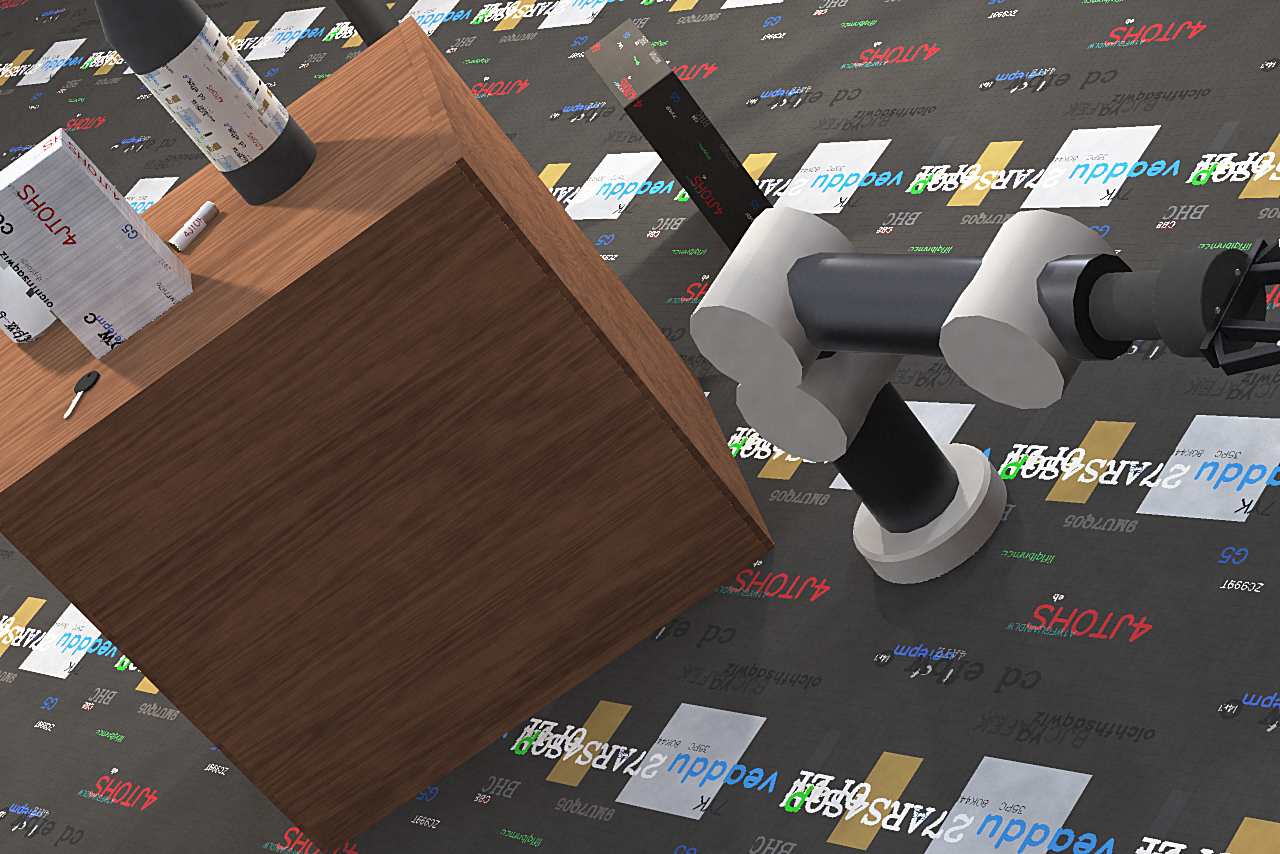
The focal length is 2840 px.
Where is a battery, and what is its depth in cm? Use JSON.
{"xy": [194, 227], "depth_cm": 241.4}
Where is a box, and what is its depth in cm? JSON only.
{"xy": [678, 131], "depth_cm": 273.8}
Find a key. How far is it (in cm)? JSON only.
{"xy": [82, 389], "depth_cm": 232.3}
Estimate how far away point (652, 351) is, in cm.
253.9
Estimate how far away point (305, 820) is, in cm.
249.0
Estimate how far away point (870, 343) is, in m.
2.12
